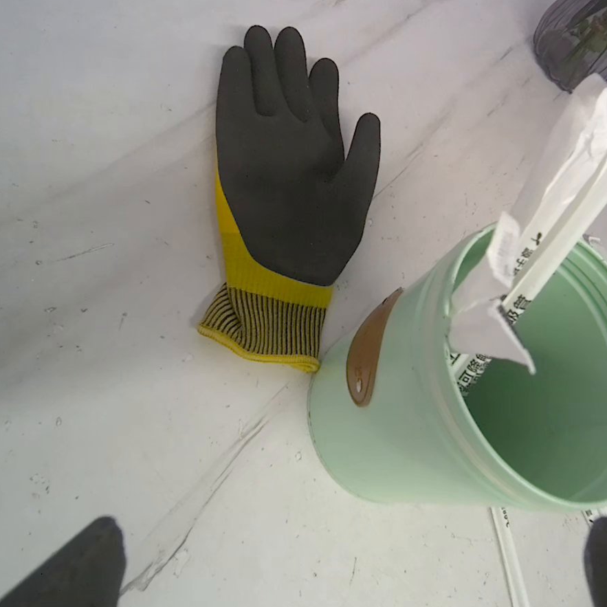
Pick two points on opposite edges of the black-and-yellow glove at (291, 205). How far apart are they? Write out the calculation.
Real size ≈ 22.3 cm
Opposite edges: (278, 363), (304, 50)
Size in the image = √((304 − 278)² + (363 − 50)²) = 314 px
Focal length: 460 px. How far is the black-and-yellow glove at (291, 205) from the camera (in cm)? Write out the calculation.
Distance = focal length × real size / size in the image = 460 × 22.3 / 314 = 32.7 cm
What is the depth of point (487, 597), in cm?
29.1
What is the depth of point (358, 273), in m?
0.332
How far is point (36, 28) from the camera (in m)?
0.299
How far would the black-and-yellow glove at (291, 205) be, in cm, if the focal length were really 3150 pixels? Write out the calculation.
Distance = focal length × real size / size in the image = 3150 × 22.3 / 314 = 223.7 cm
